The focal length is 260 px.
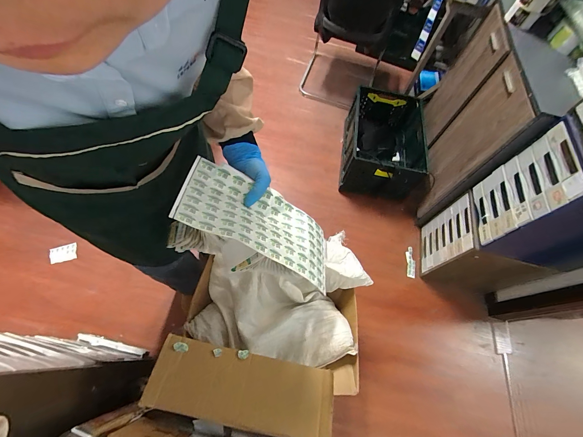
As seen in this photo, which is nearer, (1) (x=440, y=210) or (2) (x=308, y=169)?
(1) (x=440, y=210)

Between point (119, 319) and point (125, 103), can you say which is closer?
point (125, 103)

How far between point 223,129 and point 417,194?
4.127 ft

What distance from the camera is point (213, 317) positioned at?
816 mm

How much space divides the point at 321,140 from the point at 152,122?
1496 mm

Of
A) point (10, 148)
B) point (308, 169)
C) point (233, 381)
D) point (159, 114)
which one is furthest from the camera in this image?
point (308, 169)

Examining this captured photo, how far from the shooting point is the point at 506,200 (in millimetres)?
910

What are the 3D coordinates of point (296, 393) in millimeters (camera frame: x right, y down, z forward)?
(10, 401, 600)

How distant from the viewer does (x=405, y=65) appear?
181.3 centimetres

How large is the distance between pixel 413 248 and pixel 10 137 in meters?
1.513

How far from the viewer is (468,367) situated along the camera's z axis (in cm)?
113.5

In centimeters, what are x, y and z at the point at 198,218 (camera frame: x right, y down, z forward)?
(-12.4, 0.0, 35.1)

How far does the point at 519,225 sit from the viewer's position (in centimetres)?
86.2

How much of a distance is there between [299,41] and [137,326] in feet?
7.130

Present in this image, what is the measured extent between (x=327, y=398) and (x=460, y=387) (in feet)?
2.803

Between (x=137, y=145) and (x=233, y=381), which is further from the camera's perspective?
(x=233, y=381)

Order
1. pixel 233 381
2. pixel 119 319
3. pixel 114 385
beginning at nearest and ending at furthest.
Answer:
pixel 233 381, pixel 114 385, pixel 119 319

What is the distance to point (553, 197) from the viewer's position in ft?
2.443

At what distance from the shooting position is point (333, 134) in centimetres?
169.2

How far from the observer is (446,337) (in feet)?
3.936

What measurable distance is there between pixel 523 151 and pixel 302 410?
3.479 ft

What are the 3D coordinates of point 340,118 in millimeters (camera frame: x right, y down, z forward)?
(324, -657, 1718)

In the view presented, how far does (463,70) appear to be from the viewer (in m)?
1.284
